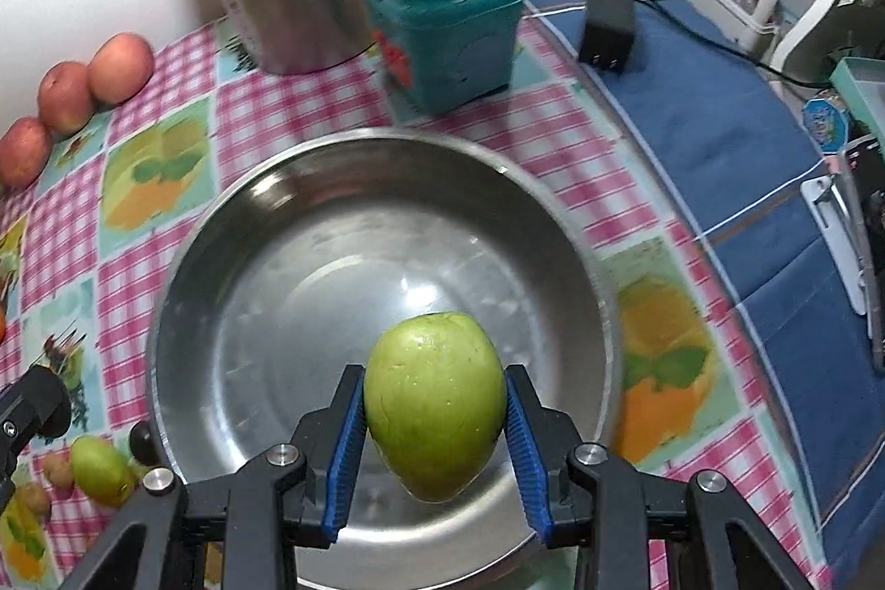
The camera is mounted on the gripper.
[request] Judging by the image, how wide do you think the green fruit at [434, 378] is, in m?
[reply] 0.037
